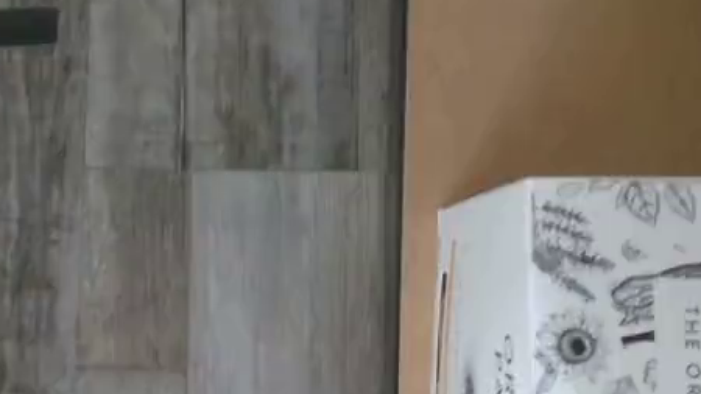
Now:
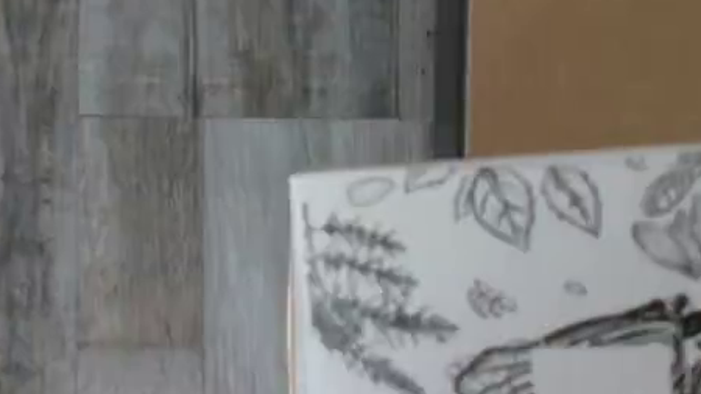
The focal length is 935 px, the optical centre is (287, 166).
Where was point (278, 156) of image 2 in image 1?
[254, 203]
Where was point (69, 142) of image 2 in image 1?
[75, 190]
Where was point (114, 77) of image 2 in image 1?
[115, 134]
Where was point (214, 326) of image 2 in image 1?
[197, 352]
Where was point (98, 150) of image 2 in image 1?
[100, 197]
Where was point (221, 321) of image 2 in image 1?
[203, 348]
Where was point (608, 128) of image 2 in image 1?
[522, 172]
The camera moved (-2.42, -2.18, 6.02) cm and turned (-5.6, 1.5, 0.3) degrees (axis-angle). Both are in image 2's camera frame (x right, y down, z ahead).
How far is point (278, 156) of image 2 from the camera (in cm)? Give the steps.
Same point in image 1: (254, 203)
Lens distortion: small
With the camera's turn undone = (254, 203) rotated by (5.6, -1.5, -0.3) degrees = (229, 112)
Disparity in x = 229 − 278 = -49 px
Pixels from centre = 229 − 287 = -58 px
Depth = (focal length × move right − pixels from centre × move ahead) / disparity = (935 × (-2.42) − (-58) × 6.02) / (-49) = (-2262.7 − (-349.16)) / (-49) = -1913.54 / (-49) = 39.1 cm
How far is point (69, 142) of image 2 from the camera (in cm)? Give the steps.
Same point in image 1: (75, 190)
Lens distortion: small
With the camera's turn undone = (75, 190) rotated by (5.6, -1.5, -0.3) degrees = (48, 100)
Disparity in y = 100 − 142 = -42 px
Pixels from centre = 100 − 166 = -66 px
Depth = (focal length × move down − pixels from centre × move ahead) / disparity = (935 × (-2.18) − (-66) × 6.02) / (-42) = (-2038.3 − (-397.32)) / (-42) = -1640.98 / (-42) = 39.1 cm
